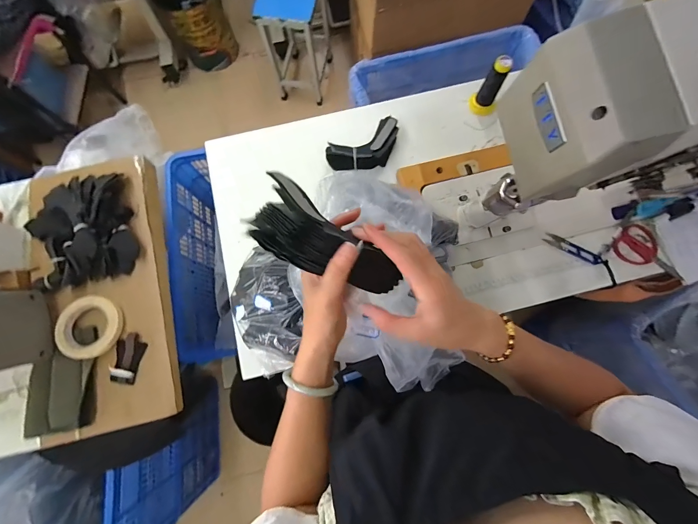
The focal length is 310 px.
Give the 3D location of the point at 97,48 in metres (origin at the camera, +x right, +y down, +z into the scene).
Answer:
(-1.164, -0.987, 1.453)

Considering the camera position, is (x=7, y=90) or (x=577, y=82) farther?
(x=7, y=90)

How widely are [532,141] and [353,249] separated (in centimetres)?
21.9

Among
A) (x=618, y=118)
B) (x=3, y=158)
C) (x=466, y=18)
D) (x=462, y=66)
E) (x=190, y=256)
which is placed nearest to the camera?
(x=618, y=118)

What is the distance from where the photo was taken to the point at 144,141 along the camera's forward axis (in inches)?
35.60

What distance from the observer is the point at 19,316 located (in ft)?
1.783

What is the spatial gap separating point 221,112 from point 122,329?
4.734 feet

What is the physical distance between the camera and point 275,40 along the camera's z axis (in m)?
1.519

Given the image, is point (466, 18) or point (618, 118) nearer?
point (618, 118)

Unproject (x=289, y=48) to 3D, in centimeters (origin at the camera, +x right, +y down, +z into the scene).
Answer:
(-29.8, -105.9, 155.9)

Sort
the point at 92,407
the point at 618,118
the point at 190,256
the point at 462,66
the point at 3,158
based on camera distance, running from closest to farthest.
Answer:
the point at 618,118 → the point at 92,407 → the point at 190,256 → the point at 462,66 → the point at 3,158

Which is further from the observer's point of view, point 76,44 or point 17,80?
point 76,44

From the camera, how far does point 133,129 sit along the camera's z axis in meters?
0.879

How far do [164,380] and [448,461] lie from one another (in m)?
0.546

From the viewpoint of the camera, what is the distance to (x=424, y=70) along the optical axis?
1.022 metres

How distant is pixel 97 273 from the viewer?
1.980 feet

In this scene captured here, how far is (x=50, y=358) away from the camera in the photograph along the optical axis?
571 mm

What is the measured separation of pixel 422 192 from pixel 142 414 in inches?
26.59

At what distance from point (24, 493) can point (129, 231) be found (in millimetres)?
666

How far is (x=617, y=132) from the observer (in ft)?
0.801

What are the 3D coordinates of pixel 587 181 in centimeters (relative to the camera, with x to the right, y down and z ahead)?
(25.3, -8.6, 33.3)

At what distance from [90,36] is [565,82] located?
1.945 meters

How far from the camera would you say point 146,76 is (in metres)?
1.588
